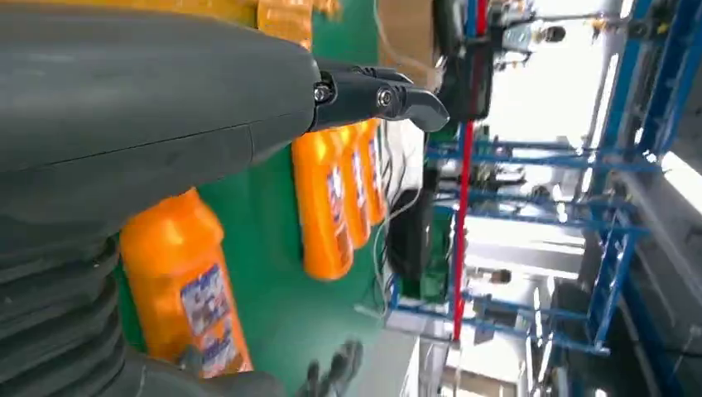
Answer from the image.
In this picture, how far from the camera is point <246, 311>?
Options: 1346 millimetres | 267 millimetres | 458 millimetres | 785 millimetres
458 millimetres
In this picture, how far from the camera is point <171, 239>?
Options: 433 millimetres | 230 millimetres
230 millimetres
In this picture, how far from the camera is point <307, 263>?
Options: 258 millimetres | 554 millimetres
554 millimetres
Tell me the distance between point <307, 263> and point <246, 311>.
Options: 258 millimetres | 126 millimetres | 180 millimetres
126 millimetres
